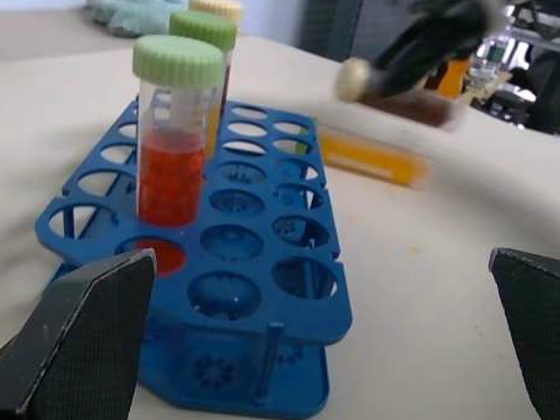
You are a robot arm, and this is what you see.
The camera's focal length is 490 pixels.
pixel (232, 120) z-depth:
13.3 in
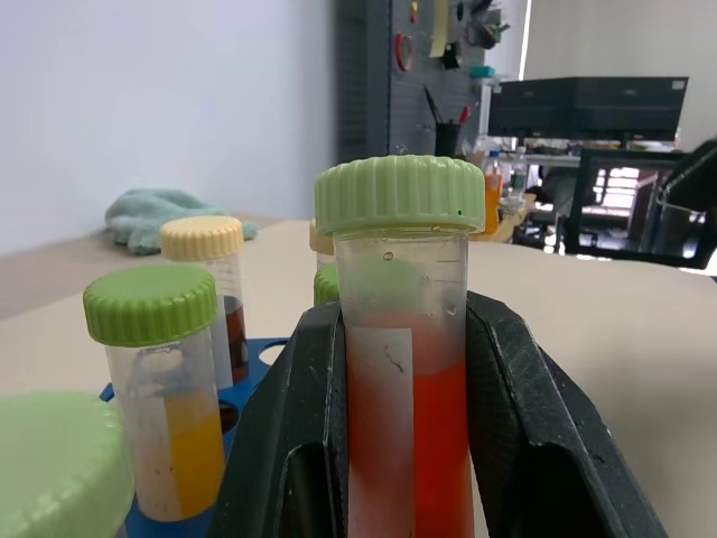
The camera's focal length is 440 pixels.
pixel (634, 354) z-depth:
12.6 in
